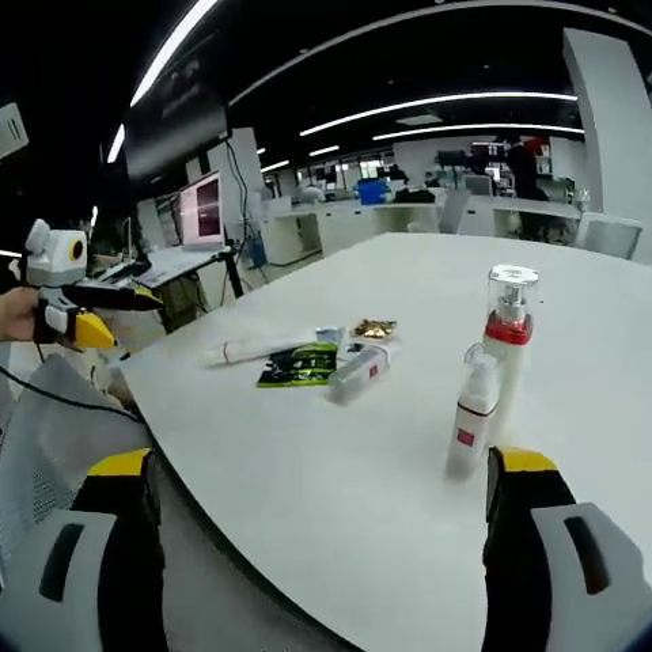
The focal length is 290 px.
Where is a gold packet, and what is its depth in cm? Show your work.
Position in the image: (370, 329)
Endpoints: (353, 329), (394, 329)
Span in the image = 394 − 353 = 41 px
Physical span ≈ 7.0 cm
Distance = focal length × physical span / span in the image = 290 × 7.0 / 41 = 49.5 cm
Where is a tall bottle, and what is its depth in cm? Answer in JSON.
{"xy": [508, 333], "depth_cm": 18.0}
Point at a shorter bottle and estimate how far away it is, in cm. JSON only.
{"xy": [478, 400], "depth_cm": 17.5}
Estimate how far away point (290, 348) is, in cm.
47.2
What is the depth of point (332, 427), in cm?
30.8
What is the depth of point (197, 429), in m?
0.33
